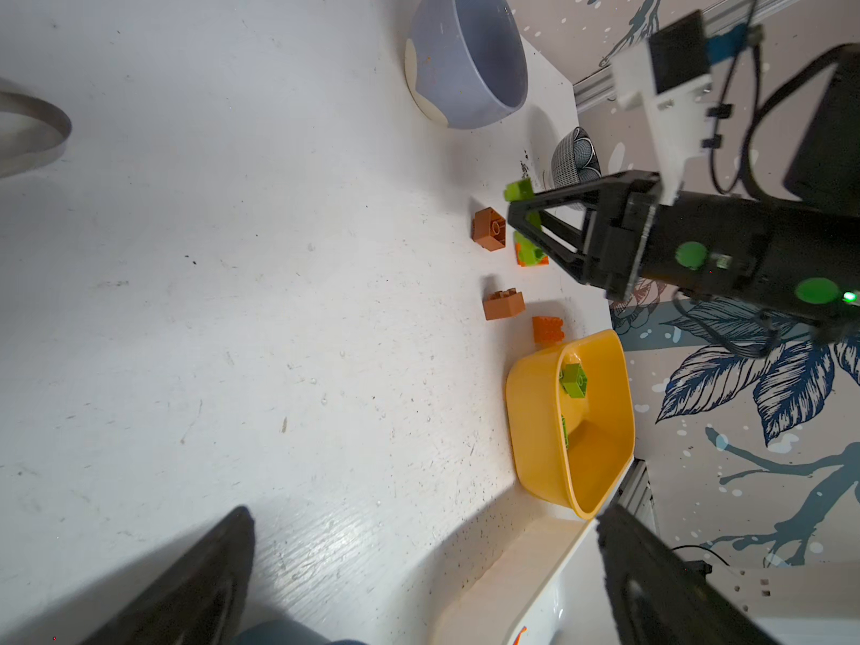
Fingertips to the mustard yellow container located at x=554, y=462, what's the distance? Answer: The gap from the gripper tips to the mustard yellow container located at x=554, y=462 is around 29.1 centimeters.
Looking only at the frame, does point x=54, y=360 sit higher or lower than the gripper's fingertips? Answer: Point x=54, y=360 is higher in the frame.
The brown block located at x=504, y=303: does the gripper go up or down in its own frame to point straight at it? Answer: In the gripper's own frame, the vertical direction toward the brown block located at x=504, y=303 is down.
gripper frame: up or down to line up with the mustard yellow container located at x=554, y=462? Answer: In the tool frame, the vertical direction toward the mustard yellow container located at x=554, y=462 is down.
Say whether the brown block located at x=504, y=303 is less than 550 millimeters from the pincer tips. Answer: Yep
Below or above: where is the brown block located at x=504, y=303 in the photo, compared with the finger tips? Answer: The brown block located at x=504, y=303 appears above the finger tips in the photo.
